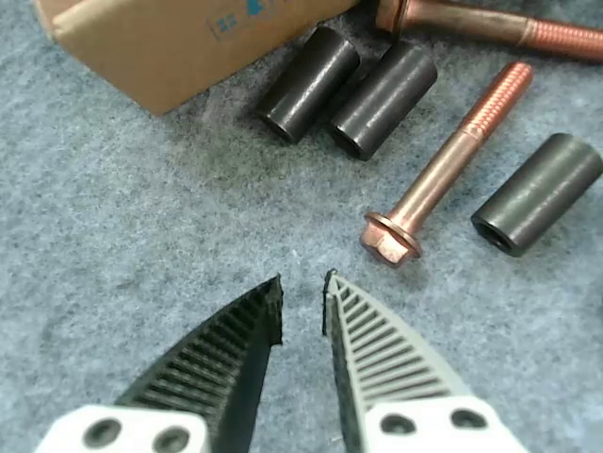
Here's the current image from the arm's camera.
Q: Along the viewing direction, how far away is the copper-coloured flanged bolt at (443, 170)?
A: Roughly 12.7 cm from the viewpoint.
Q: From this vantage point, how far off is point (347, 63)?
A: I'd say 13.1 cm.
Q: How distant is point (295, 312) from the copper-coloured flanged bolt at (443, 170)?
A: The distance is about 6.4 cm.
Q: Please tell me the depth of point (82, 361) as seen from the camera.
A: The camera is 14.8 cm from point (82, 361).
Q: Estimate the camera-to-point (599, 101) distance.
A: I'd estimate 13.1 cm.
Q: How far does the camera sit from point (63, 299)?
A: The depth is 15.1 cm.
